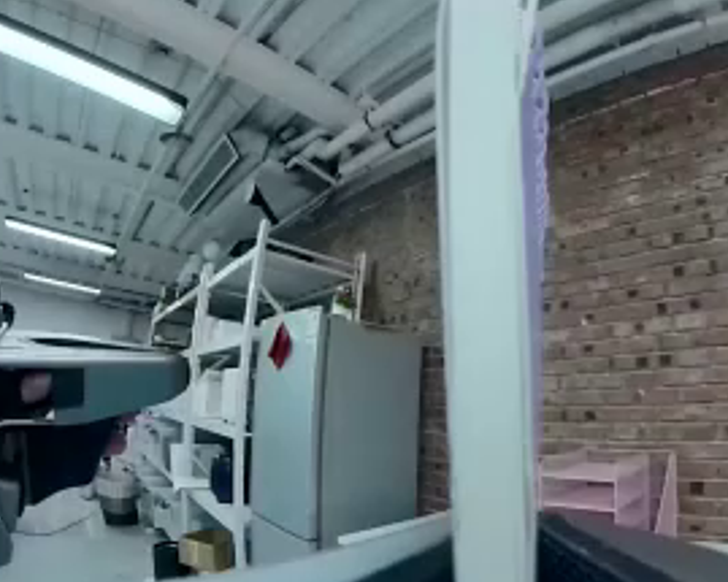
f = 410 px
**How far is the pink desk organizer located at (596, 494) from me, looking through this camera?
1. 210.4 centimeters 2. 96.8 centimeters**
2. 96.8 centimeters

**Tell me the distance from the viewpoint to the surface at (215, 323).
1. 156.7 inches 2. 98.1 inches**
2. 98.1 inches

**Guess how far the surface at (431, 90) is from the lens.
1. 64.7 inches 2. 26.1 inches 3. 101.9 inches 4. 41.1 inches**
1. 64.7 inches

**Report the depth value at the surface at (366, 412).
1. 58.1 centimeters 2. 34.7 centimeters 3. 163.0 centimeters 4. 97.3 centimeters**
3. 163.0 centimeters

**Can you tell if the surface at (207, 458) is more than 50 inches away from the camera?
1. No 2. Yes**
2. Yes

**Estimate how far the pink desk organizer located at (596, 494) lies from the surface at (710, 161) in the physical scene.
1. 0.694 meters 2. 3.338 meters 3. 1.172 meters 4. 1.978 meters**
3. 1.172 meters

